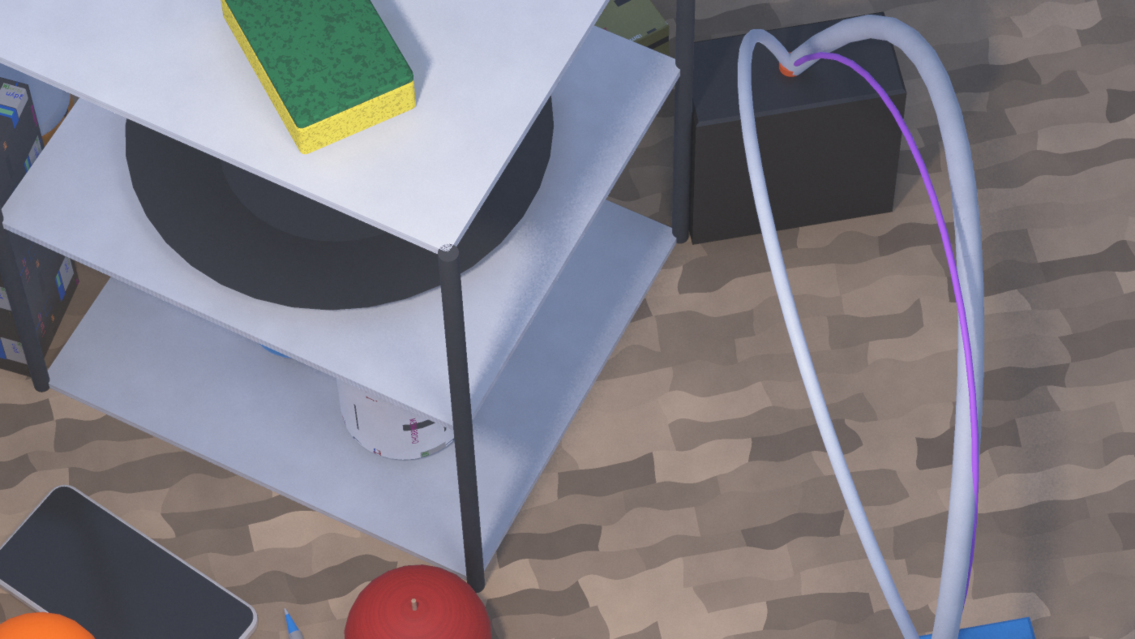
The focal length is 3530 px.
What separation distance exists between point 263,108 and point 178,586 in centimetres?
38.3

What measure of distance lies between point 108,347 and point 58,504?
11.1cm

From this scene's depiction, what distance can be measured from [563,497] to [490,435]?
5.9 cm

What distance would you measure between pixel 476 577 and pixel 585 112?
0.28 metres

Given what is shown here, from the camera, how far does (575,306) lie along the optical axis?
2156 millimetres

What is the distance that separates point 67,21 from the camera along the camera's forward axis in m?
1.82

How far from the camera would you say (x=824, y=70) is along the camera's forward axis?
2084mm

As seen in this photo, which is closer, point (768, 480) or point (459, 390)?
point (459, 390)

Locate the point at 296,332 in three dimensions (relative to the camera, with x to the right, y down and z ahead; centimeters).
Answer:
(-14.9, 0.7, 193.7)

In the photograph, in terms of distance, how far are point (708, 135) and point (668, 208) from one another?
0.13m

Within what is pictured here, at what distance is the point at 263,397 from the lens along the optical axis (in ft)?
6.98

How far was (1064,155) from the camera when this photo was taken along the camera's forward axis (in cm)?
221.3

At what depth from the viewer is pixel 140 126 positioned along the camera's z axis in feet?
6.53

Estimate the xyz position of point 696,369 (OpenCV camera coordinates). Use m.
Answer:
(0.078, 0.030, 2.139)

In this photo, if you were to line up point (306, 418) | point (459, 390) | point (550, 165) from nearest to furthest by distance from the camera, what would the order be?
point (459, 390) < point (550, 165) < point (306, 418)

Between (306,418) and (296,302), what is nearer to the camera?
(296,302)

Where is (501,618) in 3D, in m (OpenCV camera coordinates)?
(-0.038, 0.174, 2.056)

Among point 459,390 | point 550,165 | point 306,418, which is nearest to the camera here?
point 459,390

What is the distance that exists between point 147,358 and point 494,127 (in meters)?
0.43

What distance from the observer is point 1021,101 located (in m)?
2.23

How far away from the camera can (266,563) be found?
2077 millimetres

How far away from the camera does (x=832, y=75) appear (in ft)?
6.83

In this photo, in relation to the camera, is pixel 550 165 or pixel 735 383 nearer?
pixel 550 165
